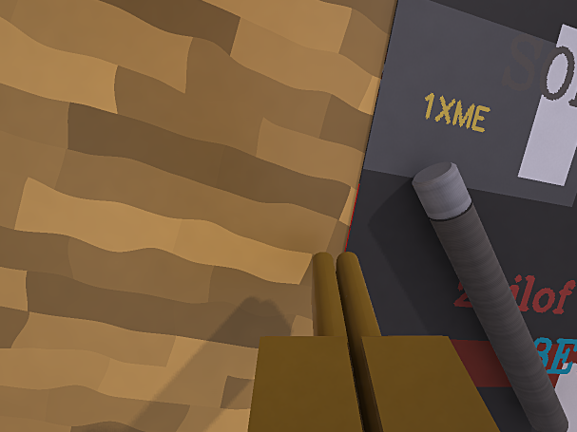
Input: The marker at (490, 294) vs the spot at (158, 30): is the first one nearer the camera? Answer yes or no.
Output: No
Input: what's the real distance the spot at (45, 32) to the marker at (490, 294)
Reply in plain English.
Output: From the spot at (45, 32) to the marker at (490, 294) it is 14.8 centimeters.
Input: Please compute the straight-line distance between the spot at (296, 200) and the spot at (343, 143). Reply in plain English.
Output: A string stretched from the spot at (296, 200) to the spot at (343, 143) would measure 2.3 centimeters.
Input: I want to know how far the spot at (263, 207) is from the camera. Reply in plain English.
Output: The range from the camera to the spot at (263, 207) is 9.5 centimeters.
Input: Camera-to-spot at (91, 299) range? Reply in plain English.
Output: In camera coordinates, the spot at (91, 299) has a depth of 9.1 centimeters.
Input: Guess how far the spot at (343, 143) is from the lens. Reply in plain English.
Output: The camera is separated from the spot at (343, 143) by 9.5 centimeters.
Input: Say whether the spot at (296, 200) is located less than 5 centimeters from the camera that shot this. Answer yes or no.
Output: No
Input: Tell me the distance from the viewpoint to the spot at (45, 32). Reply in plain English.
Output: Along the camera's viewing axis, the spot at (45, 32) is 7.6 centimeters out.
